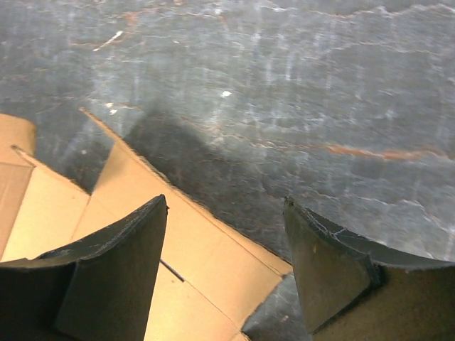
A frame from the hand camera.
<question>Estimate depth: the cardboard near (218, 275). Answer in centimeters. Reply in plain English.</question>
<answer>The cardboard near (218, 275) is at a depth of 22.7 cm.</answer>
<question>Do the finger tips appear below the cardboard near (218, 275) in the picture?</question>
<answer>No.</answer>
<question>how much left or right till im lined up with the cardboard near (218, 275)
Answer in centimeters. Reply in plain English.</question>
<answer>Centering the tool tip on the cardboard near (218, 275) calls for a sideways translation of 0.5 cm left.</answer>
